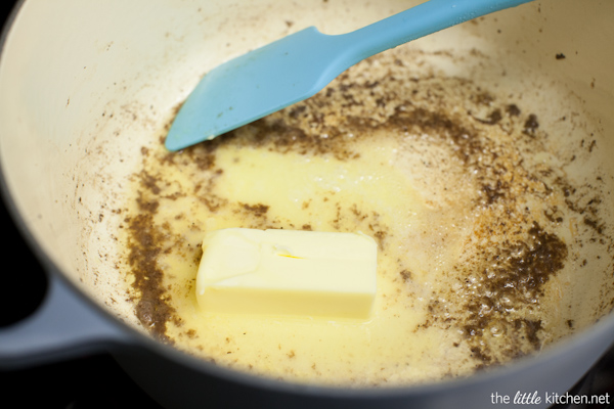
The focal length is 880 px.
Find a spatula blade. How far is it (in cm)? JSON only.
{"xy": [253, 88], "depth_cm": 55.6}
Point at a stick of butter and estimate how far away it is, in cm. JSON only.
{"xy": [287, 273], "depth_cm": 46.9}
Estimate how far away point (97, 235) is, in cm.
51.7
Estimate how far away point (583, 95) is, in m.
0.569
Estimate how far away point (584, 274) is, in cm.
50.8
